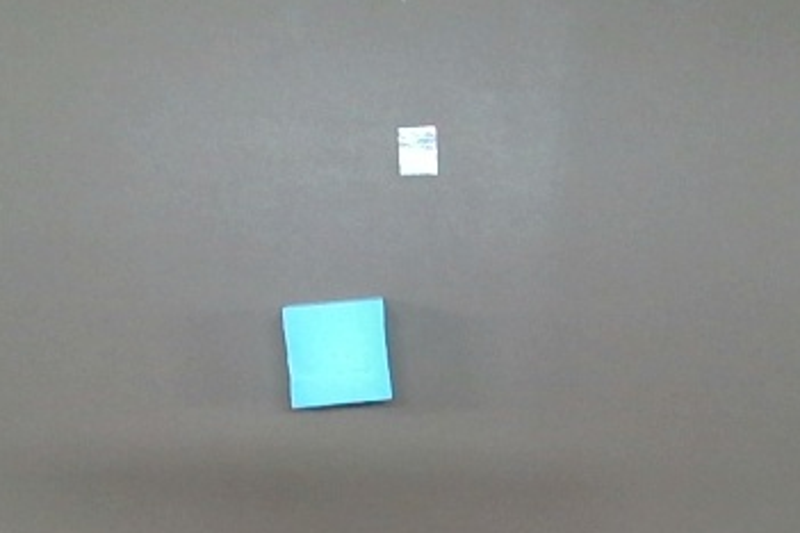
Operator: Vertical direction only, in the image: which way is the blue cube at (x=338, y=349) from the small pale tag, up or down?
Robot: Down
Operator: Looking at the gripper camera image, is the blue cube at (x=338, y=349) narrower than 27 mm? (Y/N)
Robot: N
